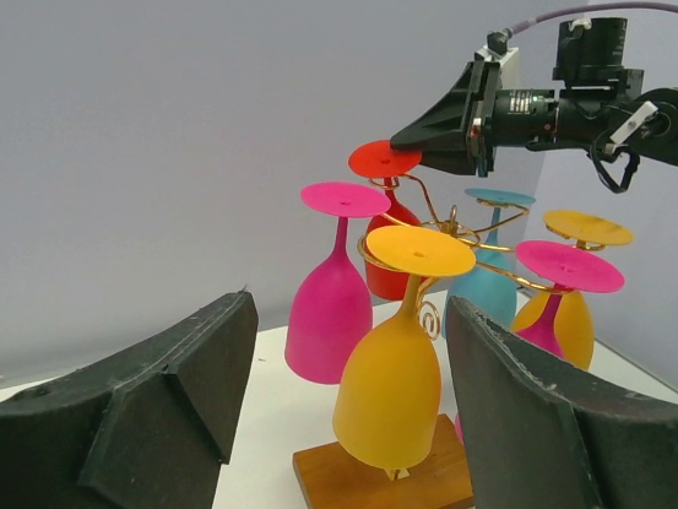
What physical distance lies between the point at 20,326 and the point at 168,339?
0.695 m

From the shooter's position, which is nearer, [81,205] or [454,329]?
[454,329]

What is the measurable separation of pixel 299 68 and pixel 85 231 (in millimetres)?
365

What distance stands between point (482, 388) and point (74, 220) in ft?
2.159

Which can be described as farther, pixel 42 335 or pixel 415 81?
pixel 415 81

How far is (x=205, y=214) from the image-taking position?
2.340ft

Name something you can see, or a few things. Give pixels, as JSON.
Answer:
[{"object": "wine glass rack", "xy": [383, 499]}]

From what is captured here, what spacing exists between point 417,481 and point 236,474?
0.679ft

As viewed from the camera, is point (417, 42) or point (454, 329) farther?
point (417, 42)

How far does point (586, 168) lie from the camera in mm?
904

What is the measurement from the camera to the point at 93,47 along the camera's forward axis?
0.557m

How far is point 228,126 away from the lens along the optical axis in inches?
26.38

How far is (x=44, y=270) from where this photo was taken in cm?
64.9

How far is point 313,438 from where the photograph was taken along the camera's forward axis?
60.9 cm

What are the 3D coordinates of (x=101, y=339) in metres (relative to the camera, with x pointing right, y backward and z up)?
(-0.354, -0.731, -0.126)

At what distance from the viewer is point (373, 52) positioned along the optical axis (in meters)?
0.712

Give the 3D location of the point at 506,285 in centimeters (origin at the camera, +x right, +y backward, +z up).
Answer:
(18.4, -51.5, -3.3)

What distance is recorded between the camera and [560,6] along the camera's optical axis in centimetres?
83.7
